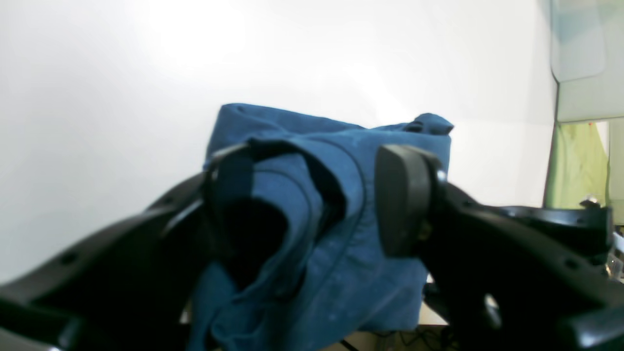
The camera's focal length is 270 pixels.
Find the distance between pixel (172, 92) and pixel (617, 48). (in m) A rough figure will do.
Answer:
Approximately 0.82 meters.
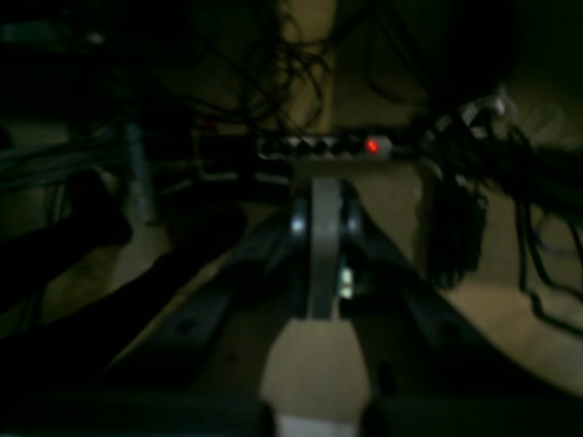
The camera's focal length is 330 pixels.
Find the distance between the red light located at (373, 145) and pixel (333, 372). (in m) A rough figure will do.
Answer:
Approximately 0.73 meters.
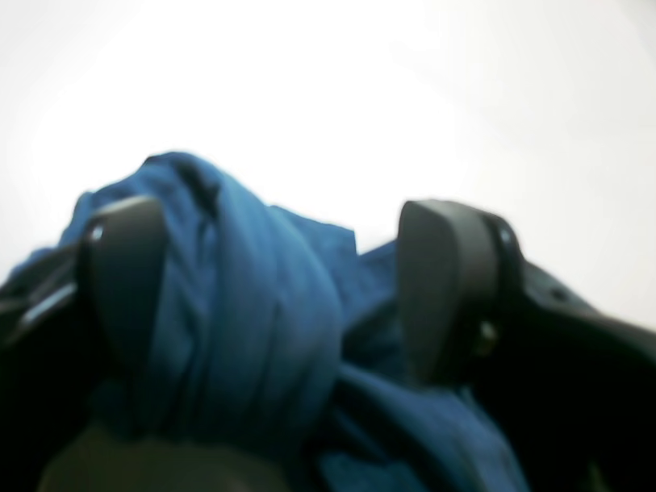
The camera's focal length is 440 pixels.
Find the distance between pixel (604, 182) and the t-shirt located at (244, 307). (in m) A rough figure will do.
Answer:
Approximately 0.35 meters.
